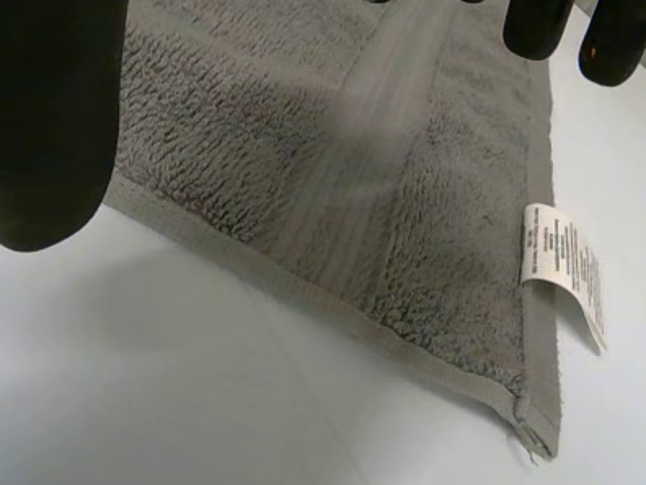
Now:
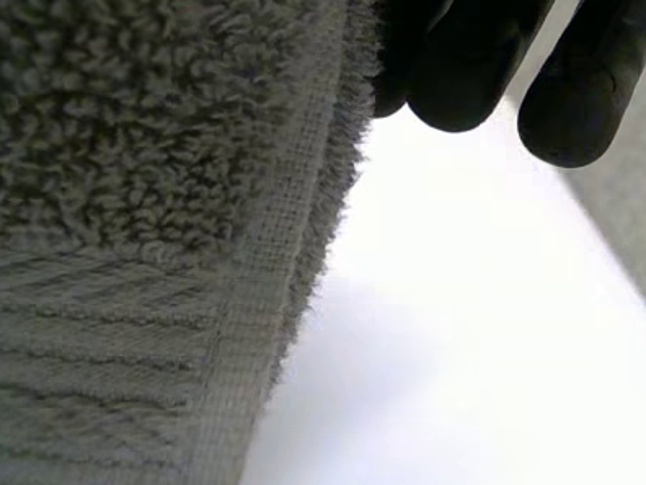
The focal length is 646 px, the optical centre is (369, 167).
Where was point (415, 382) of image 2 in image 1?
[611, 239]
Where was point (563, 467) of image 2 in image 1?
out of view
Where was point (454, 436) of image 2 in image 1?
out of view
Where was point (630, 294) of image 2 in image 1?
out of view
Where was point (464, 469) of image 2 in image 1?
out of view
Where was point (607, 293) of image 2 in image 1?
out of view
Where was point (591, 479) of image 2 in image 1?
out of view
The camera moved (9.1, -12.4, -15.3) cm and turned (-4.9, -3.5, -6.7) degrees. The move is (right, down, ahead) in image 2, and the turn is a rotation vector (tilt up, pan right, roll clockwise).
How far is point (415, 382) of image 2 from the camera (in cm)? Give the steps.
Same point in image 1: (611, 239)
Lens distortion: small
Without the rotation = (611, 239) rotated by (4.9, 3.5, 6.7) degrees = (648, 215)
Parallax in x = 648 - 415 = 233 px
Pixels from centre = 648 - 369 = 279 px
Depth = (focal length · move right - pixels from centre · move ahead) / parallax = (646 · 9.1 - 279 · (-15.3)) / 233 = (5878.6 - (-4268.7)) / 233 = 10147.3 / 233 = 43.6 cm
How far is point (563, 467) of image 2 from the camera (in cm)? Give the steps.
Same point in image 1: out of view, so can't triangulate
Estimated depth ≈ 47.2 cm
